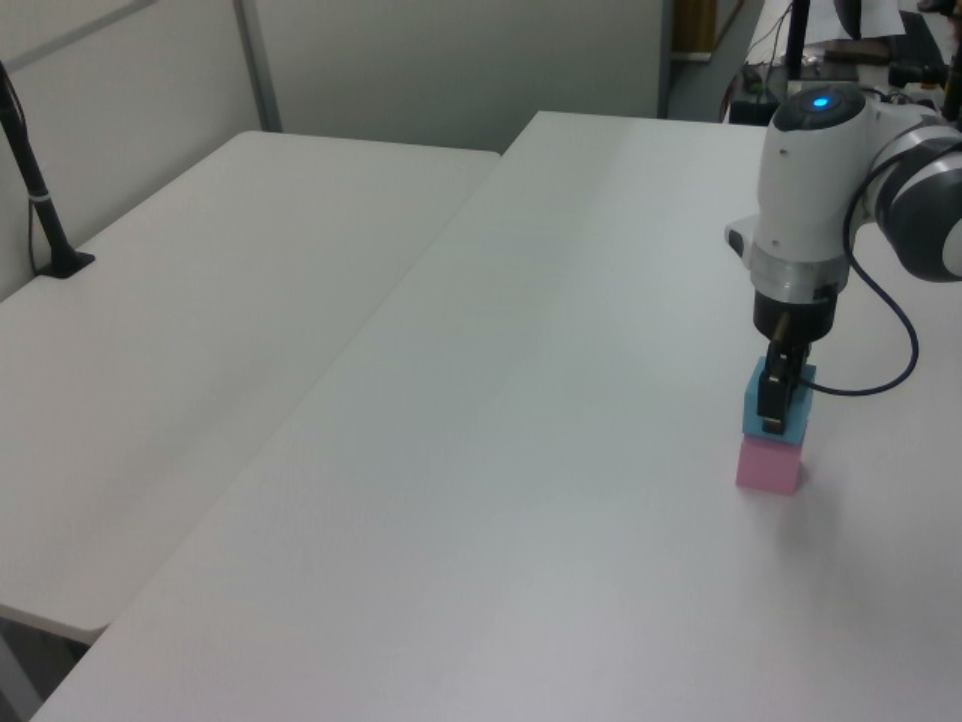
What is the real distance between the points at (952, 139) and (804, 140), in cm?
12.0
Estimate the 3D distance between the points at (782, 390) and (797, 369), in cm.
4.5
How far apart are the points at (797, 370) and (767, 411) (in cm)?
4.9
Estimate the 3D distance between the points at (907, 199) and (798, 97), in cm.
12.7
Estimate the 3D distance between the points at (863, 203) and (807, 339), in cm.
13.7
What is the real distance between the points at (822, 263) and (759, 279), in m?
0.061
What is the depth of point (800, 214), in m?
0.772
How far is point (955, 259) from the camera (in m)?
0.706
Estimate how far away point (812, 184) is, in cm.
75.2
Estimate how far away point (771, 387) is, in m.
0.877
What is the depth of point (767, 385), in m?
0.879
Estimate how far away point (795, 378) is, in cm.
90.7
